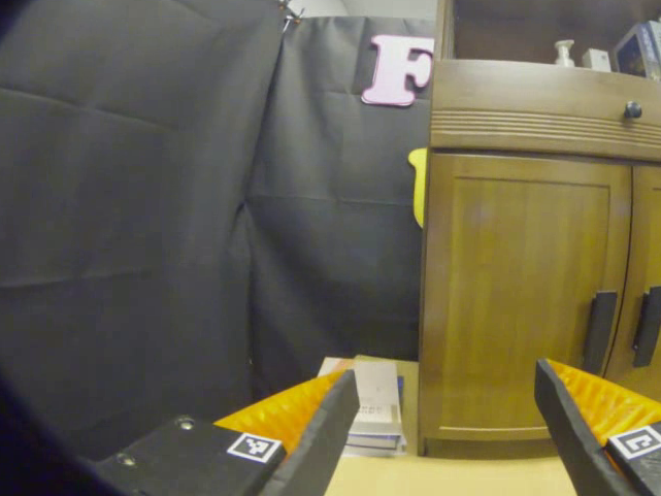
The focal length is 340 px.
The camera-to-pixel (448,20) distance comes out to 479 millimetres.
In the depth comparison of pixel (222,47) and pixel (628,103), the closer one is pixel (628,103).
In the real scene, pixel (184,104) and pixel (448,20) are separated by 697 millimetres, point to point.
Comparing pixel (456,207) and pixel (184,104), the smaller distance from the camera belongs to pixel (456,207).
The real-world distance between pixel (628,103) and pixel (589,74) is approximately 83 millimetres.
